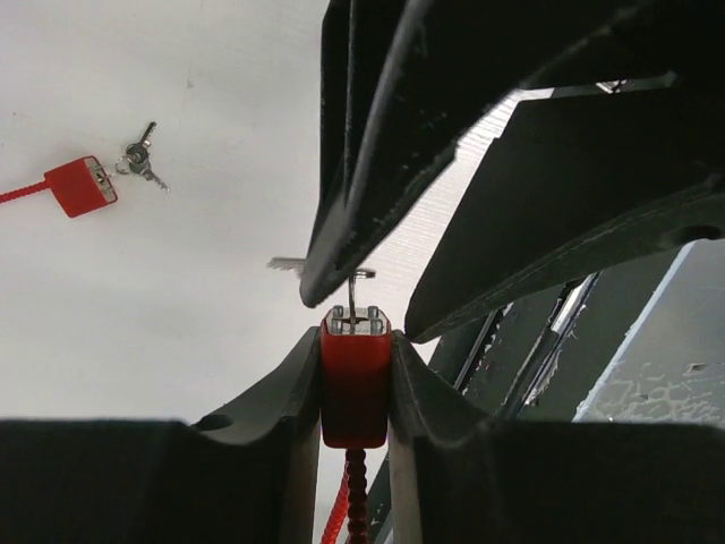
Query: what depth is pixel (630, 92) at
A: 9 cm
B: 13 cm
C: 20 cm
Result: A: 9 cm
Query: distance from camera to pixel (119, 172)?
A: 30 cm
B: 14 cm
Result: A: 30 cm
Query: Please tell me the depth of pixel (372, 201) as seen from the camera.
A: 18 cm
B: 8 cm
C: 40 cm
Result: B: 8 cm
Query: So how far is pixel (663, 115) from pixel (569, 147)? A rough figure will do.
Result: 2 cm
Query: ok so pixel (663, 115) and pixel (621, 306), which one is further away from the camera in this shot
A: pixel (663, 115)
B: pixel (621, 306)
Result: B: pixel (621, 306)
Query: Could you estimate how far pixel (536, 120) is from the camera?
A: 23 cm
B: 11 cm
Result: B: 11 cm
